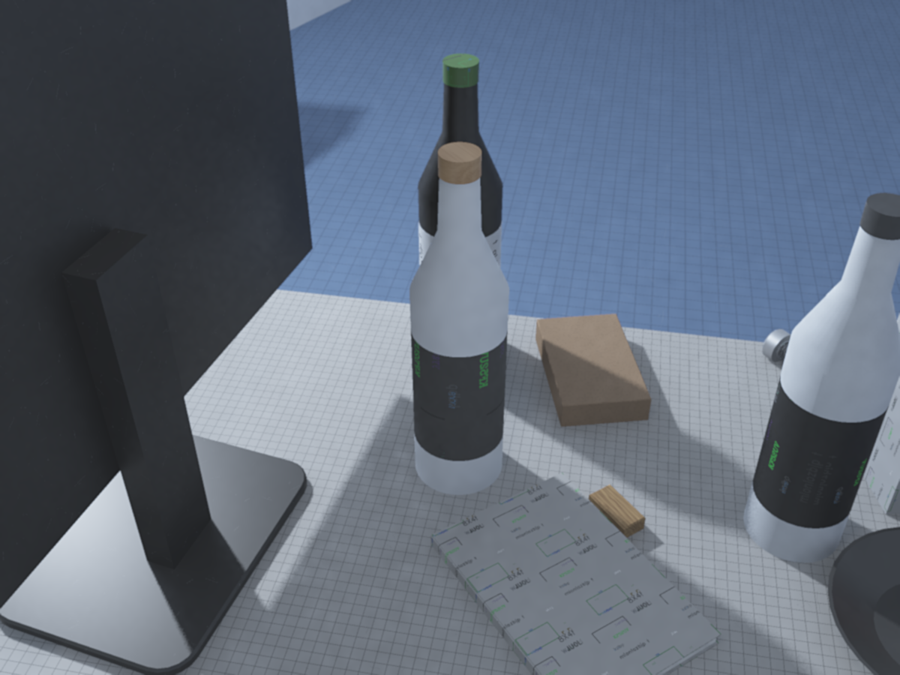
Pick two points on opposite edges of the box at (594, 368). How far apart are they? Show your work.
Actual span ≈ 8.8 cm
Edge pixels: (548, 382), (634, 357)
Apparent span = sqrt((634 - 548)^2 + (382 - 357)^2) = 90 px
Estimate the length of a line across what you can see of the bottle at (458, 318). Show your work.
Actual span ≈ 7.3 cm
Edge pixels: (410, 318), (507, 318)
Apparent span = 507 - 410 = 97 px
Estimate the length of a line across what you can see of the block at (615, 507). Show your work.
Actual span ≈ 4.7 cm
Edge pixels: (598, 490), (638, 530)
Apparent span = sqrt((638 - 598)^2 + (530 - 490)^2) = 57 px
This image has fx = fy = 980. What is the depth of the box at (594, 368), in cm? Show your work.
Distance from the camera = focal length * actual span / apparent span = 980 * 8.8 / 90 = 95.8 cm
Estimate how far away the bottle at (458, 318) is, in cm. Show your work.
Distance from the camera = focal length * actual span / apparent span = 980 * 7.3 / 97 = 73.8 cm
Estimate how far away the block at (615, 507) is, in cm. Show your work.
Distance from the camera = focal length * actual span / apparent span = 980 * 4.7 / 57 = 80.8 cm
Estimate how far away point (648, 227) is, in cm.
262.5
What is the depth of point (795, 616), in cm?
73.3
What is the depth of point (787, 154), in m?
2.956
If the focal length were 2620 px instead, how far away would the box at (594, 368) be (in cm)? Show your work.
Distance from the camera = focal length * actual span / apparent span = 2620 * 8.8 / 90 = 256.2 cm
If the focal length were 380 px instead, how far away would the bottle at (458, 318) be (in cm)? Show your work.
Distance from the camera = focal length * actual span / apparent span = 380 * 7.3 / 97 = 28.6 cm
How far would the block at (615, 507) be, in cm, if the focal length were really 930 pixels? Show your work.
Distance from the camera = focal length * actual span / apparent span = 930 * 4.7 / 57 = 76.7 cm
